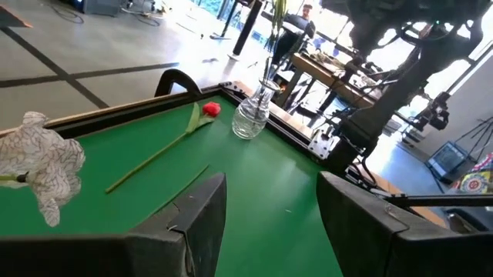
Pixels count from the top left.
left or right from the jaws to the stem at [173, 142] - Left
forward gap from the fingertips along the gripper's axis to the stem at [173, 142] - 31.3 cm
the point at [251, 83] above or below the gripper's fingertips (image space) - Above
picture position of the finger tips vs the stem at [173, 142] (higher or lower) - Lower
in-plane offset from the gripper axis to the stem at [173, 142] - Left 14.3 cm, down 9.7 cm
